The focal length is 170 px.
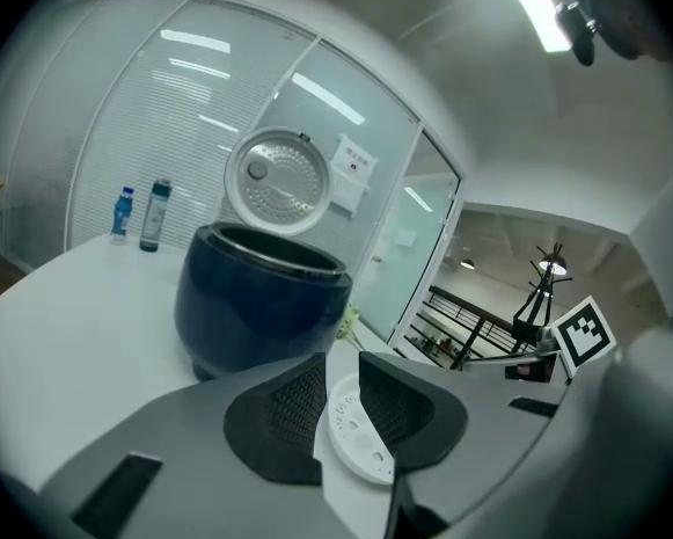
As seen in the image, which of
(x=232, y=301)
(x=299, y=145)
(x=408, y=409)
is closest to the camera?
(x=408, y=409)

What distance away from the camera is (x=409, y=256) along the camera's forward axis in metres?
2.055

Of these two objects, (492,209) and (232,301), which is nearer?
(232,301)

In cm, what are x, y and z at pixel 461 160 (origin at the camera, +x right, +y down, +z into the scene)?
(142.2, -124.1, 154.6)

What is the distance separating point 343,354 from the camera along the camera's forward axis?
0.431 meters

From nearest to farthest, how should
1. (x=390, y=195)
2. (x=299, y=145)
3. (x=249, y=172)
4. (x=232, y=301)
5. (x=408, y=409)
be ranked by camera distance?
1. (x=408, y=409)
2. (x=232, y=301)
3. (x=249, y=172)
4. (x=299, y=145)
5. (x=390, y=195)

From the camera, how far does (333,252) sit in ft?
4.216

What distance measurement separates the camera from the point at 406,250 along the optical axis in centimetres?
211.0

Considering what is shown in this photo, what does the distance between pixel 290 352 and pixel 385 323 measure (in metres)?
2.140

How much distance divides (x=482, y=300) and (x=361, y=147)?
5487 millimetres

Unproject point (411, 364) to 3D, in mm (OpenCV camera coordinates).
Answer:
(39, 50, 81)

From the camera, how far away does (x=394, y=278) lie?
7.120 ft

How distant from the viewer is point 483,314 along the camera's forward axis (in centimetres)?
142.5

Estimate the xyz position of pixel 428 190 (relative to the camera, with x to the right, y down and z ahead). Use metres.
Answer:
(1.042, -0.899, 1.761)

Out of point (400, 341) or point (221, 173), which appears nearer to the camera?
point (221, 173)

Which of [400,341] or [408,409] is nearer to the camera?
[408,409]

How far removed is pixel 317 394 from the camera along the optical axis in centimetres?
8.9

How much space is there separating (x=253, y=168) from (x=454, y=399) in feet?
1.459

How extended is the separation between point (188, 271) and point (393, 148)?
1528 mm

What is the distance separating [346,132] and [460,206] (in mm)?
1597

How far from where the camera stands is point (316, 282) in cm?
20.3

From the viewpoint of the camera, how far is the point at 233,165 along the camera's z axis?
0.302 m

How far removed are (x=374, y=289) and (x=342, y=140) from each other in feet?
6.075
